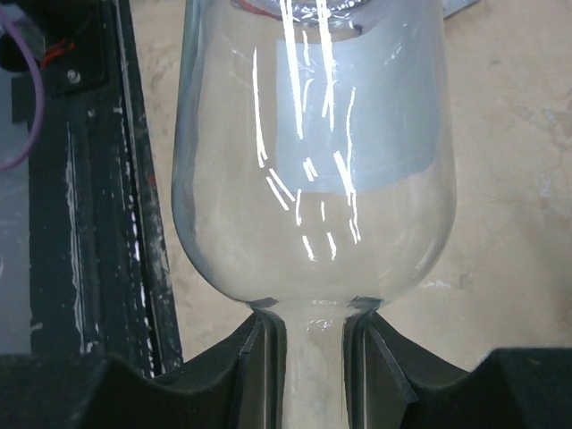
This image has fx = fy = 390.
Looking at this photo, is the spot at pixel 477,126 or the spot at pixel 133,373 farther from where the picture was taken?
the spot at pixel 477,126
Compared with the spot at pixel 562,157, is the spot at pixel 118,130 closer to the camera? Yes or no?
no
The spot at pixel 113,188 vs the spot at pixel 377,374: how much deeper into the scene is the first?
327mm
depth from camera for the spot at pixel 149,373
352mm
